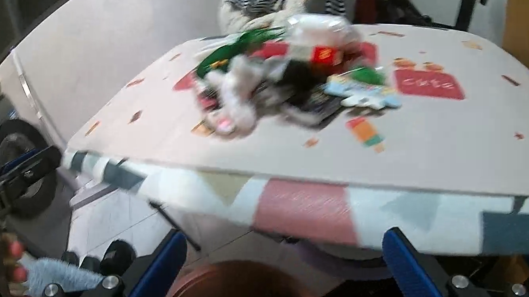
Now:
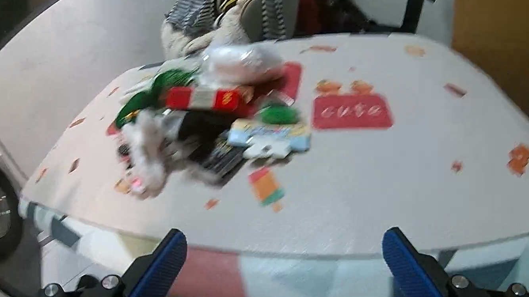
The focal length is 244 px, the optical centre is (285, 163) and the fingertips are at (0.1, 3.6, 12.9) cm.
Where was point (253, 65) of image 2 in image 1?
[343, 32]
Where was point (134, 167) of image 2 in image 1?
[222, 108]
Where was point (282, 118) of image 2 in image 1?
[373, 78]
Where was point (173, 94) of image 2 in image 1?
[268, 46]
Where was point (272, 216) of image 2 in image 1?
[375, 155]
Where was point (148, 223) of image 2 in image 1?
[238, 160]
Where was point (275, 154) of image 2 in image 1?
[372, 106]
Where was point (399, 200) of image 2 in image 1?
[479, 154]
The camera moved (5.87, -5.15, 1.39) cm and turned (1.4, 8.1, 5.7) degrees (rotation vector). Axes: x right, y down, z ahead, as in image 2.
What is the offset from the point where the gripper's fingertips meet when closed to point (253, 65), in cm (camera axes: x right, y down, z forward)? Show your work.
Match in image 1: (343, 32)
Lens distortion: too large to triangulate
Depth ≈ 28.6 cm
Right of the camera ≈ -4.0 cm
Down from the camera ≈ -12.2 cm
From the fingertips = (right, down, depth) − fingertips = (-4.0, -12.2, 28.6) − (0.1, 3.6, 12.9) = (-4.1, -15.8, 15.7) cm
If I closed now, would that point be between the fingertips? no
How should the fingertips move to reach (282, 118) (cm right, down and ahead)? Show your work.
Match in image 1: (373, 78)
Lens distortion: too large to triangulate
Depth ≈ 26.1 cm
Right of the camera = (x − centre x) × depth ÷ focal length = (282 − 285) × 26.1 ÷ 244 = -0.3 cm
Down from the camera = (y − centre y) × depth ÷ focal length = (118 − 163) × 26.1 ÷ 244 = -4.8 cm
From the fingertips = (right, down, depth) − fingertips = (-0.3, -4.8, 26.1) − (0.1, 3.6, 12.9) = (-0.4, -8.4, 13.2) cm
If I closed now, would that point be between the fingertips? no
